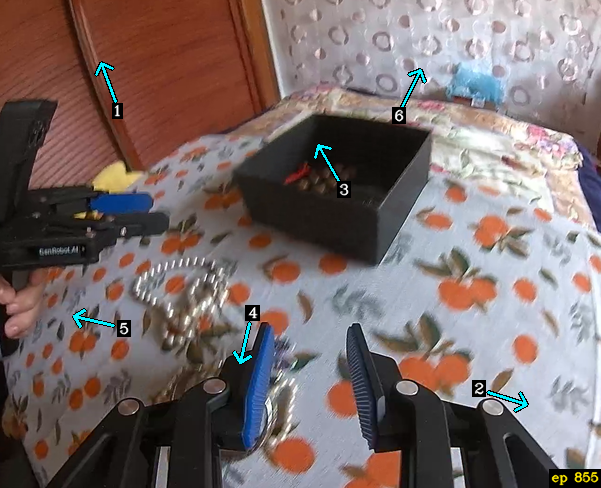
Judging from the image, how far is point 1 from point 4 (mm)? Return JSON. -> {"answer_mm": 994}
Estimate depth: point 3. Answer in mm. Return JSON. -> {"answer_mm": 299}
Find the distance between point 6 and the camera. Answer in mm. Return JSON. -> {"answer_mm": 1580}
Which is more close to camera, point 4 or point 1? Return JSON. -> {"answer": "point 4"}
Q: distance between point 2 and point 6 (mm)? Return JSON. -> {"answer_mm": 2065}
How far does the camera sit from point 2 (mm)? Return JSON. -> {"answer_mm": 110}
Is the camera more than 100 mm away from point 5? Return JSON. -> {"answer": true}
